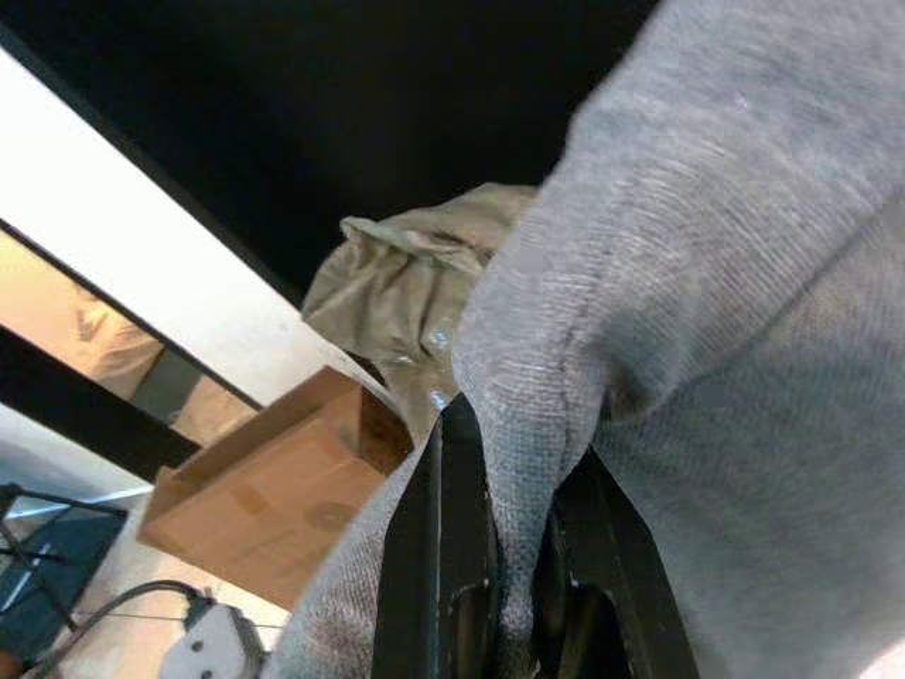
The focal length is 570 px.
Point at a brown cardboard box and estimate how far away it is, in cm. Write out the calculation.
Location: (256, 509)
Opposite edges: (204, 567), (347, 378)
Size in the image = sqrt((347 - 204)^2 + (567 - 378)^2) = 237 px
Actual size: about 45.5 cm
Distance = focal length * actual size / size in the image = 570 * 45.5 / 237 = 109.4 cm
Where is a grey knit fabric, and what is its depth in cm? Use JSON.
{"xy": [699, 275], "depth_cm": 7.2}
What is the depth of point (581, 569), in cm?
6.7
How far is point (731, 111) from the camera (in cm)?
7.7
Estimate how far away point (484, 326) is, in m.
0.081
